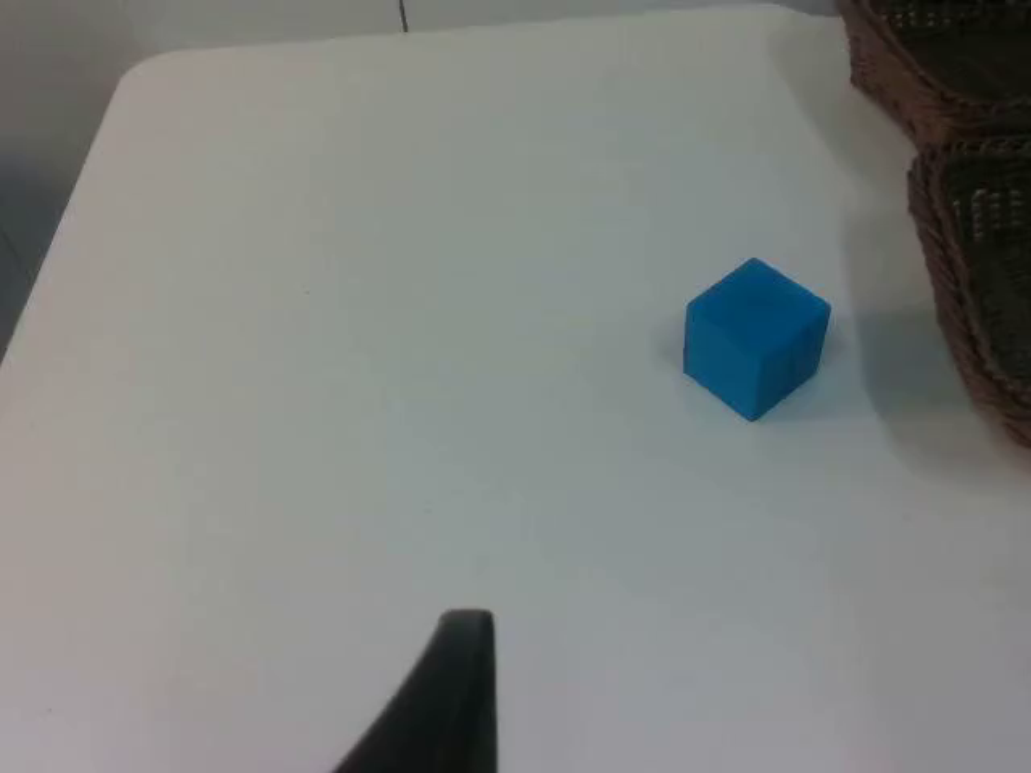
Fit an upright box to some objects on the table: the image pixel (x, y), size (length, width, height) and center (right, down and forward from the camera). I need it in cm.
1. blue cube: [756, 335]; [5.2, 5.1, 5.0]; [11.9, -1.9, 49.4] cm

